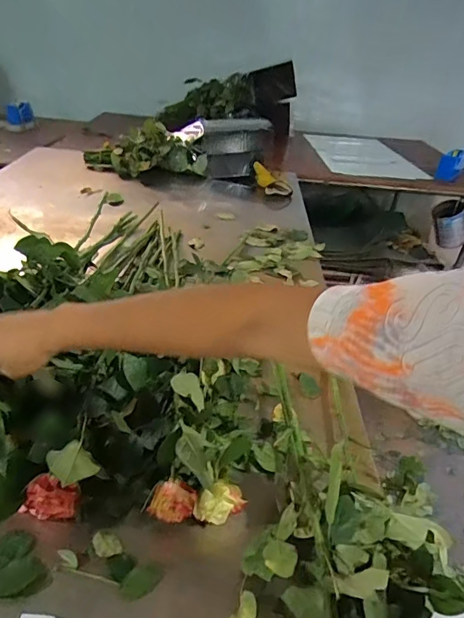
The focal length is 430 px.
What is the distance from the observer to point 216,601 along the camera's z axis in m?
0.441

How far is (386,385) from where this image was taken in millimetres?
270

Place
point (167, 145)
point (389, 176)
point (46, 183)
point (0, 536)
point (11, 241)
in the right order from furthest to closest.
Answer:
point (389, 176)
point (167, 145)
point (46, 183)
point (11, 241)
point (0, 536)

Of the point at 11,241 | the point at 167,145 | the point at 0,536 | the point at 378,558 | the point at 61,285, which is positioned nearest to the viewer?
the point at 378,558

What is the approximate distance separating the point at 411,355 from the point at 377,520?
30.1 centimetres

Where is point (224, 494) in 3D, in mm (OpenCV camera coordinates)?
(-9, 206, 482)

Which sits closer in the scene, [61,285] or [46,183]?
[61,285]

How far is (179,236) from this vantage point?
43.23 inches

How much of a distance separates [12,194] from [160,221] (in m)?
0.489

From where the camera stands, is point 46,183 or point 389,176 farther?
point 389,176

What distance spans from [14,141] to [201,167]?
1.245 metres

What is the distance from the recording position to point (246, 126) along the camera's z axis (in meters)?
1.466

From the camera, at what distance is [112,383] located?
581 millimetres

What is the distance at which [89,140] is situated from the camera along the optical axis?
1855mm

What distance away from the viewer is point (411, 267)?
6.615ft

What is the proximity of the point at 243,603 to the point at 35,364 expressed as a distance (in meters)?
0.307

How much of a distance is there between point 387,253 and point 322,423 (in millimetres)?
1478

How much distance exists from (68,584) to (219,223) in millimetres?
949

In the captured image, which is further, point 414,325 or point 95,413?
point 95,413

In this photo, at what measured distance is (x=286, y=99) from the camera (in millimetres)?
2131

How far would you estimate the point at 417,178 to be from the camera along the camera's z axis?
178.5 cm

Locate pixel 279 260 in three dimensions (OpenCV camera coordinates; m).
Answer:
(0.114, -0.116, 1.043)

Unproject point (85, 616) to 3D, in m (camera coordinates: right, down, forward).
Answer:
(-0.138, 0.291, 0.410)
